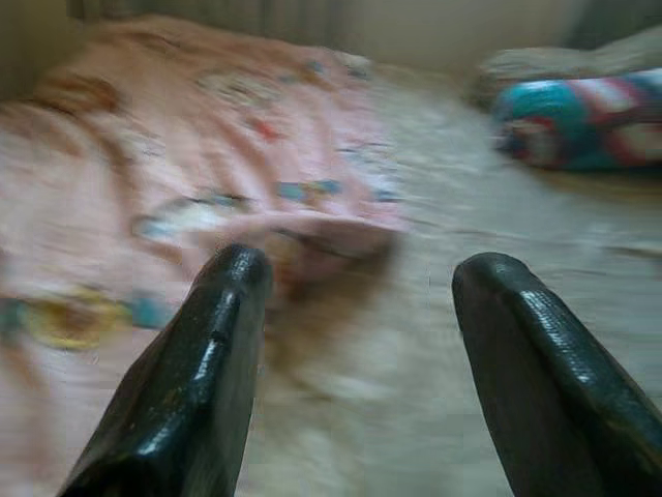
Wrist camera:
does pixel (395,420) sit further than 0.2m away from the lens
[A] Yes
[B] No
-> A
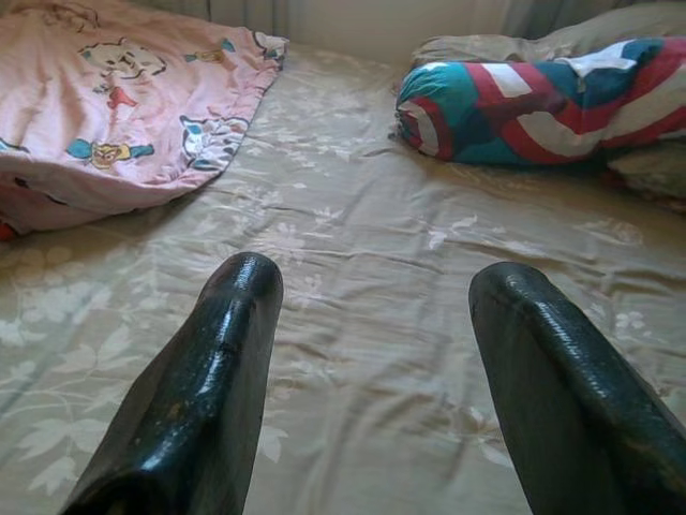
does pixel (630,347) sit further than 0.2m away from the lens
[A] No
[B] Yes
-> B
